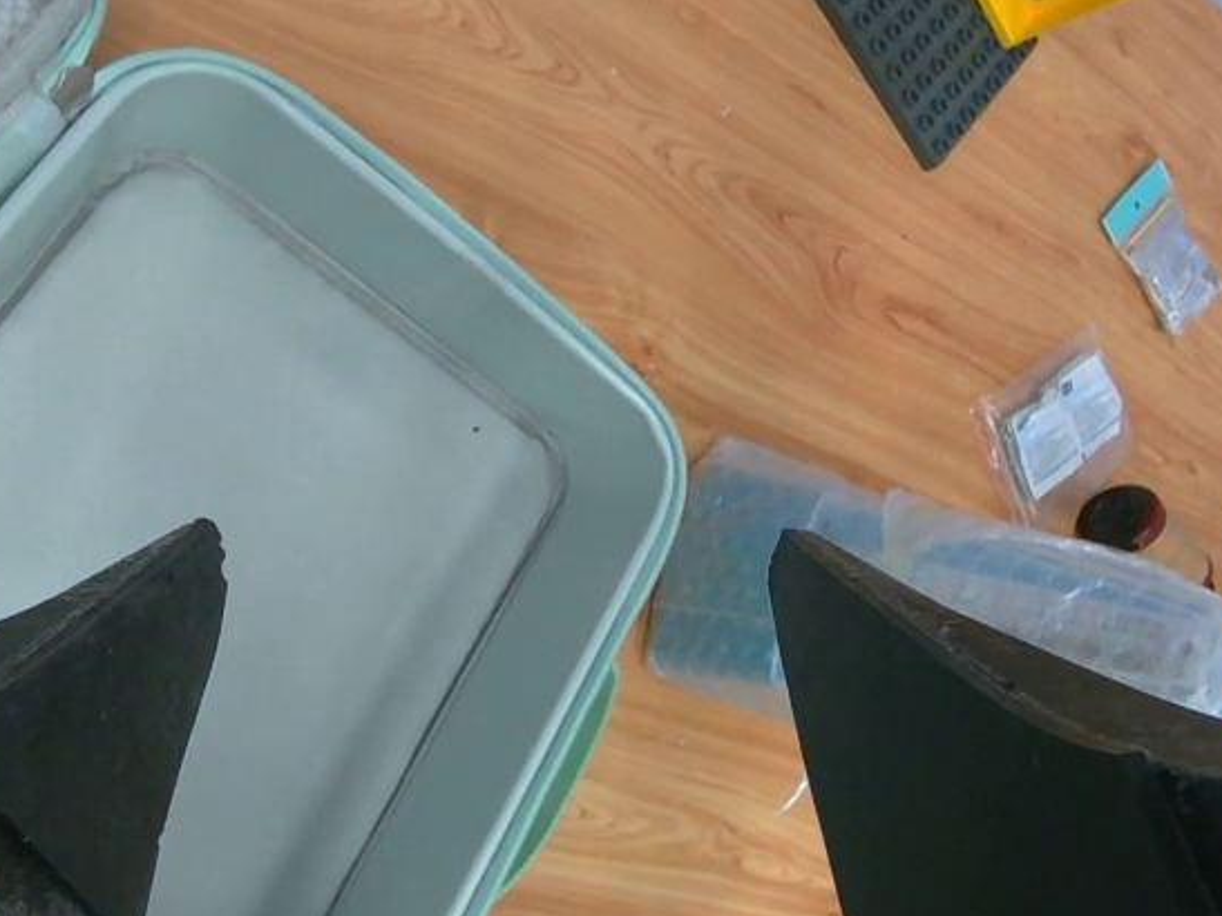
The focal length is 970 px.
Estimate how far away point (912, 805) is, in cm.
9.9
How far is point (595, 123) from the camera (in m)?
0.430
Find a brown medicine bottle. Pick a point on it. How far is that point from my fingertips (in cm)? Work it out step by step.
Where the fingertips would meet: at (495, 547), depth ≈ 14.9 cm
Brown medicine bottle: at (1122, 514), depth ≈ 53.9 cm
Ahead = object depth − fingertip depth = 53.9 − 14.9 = 39.0 cm
Right of the fingertips ≈ 34.9 cm
Down from the fingertips ≈ 2.8 cm
Distance = √(ahead² + right² + down²) = √(39.0² + 34.9² + 2.8²) = 52.4 cm
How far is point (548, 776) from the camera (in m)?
0.300
